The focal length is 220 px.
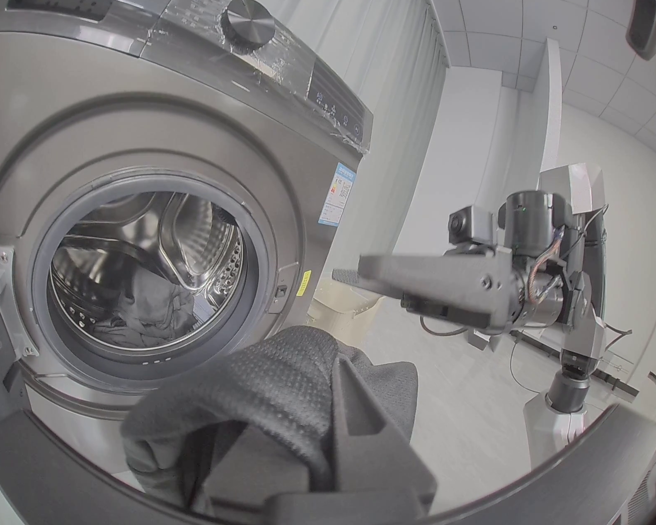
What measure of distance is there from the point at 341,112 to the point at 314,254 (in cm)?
25.2

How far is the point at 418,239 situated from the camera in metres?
2.37

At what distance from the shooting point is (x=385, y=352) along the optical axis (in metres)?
1.14

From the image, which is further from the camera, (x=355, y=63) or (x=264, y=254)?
(x=355, y=63)

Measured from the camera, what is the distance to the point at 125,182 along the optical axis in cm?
13.9

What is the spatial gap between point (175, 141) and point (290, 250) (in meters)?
0.24

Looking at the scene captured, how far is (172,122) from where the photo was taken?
5.90 inches

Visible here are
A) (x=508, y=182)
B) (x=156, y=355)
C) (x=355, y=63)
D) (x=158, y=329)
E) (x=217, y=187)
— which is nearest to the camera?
(x=217, y=187)

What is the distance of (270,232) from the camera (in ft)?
1.03

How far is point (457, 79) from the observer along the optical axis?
189.7cm

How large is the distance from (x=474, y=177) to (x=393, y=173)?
1.10 metres

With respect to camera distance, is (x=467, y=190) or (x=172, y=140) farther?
(x=467, y=190)

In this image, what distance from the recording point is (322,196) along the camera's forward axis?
1.152ft

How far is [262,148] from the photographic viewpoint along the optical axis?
0.23m

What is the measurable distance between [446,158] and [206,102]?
2660 millimetres

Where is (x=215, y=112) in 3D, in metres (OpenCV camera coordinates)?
(-0.114, -0.150, 0.170)

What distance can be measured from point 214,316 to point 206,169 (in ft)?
0.96

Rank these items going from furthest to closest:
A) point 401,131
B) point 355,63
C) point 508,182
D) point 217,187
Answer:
point 508,182, point 401,131, point 355,63, point 217,187

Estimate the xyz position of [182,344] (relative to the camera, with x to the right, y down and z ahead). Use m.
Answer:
(-0.265, 0.158, 0.337)

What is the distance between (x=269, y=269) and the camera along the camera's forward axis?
0.34m

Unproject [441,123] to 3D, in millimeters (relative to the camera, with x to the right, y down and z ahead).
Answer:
(1379, -1620, 2083)

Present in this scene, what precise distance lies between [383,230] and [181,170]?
6.619 feet

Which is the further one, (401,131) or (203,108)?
(401,131)
